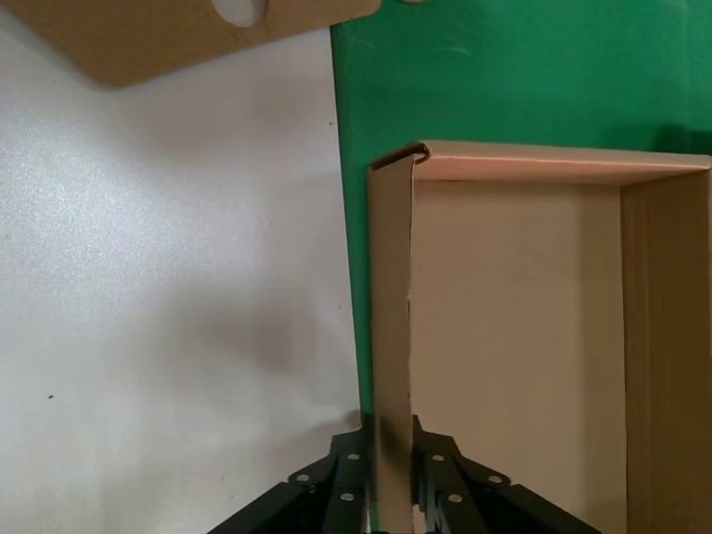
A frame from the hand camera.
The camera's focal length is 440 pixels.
[request] Would you say the paper box at (512, 335) lies more than 10 cm from where the camera is?
[reply] yep
[request] Compute the depth of point (442, 224) in camera coordinates.
[reply] Around 21.9 cm.
[request] point (201, 243) further than 10 cm from cam
[reply] yep
